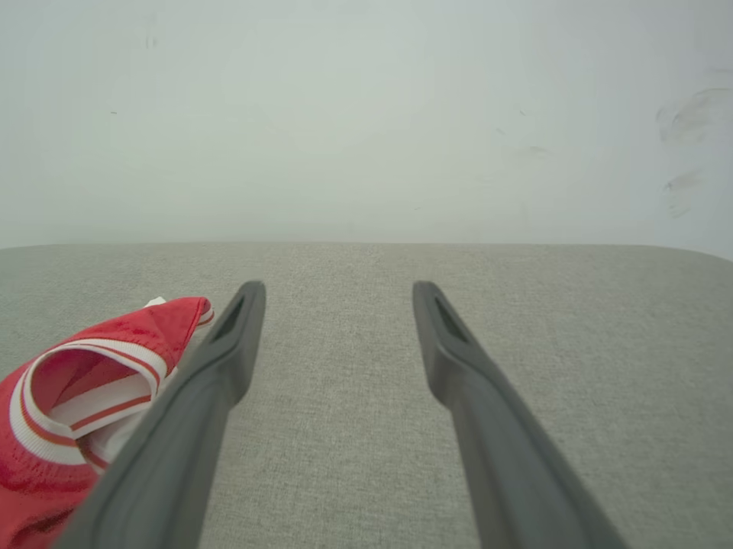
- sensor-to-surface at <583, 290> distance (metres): 0.366
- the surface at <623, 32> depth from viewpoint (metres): 0.460
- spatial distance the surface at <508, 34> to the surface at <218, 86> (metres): 0.400
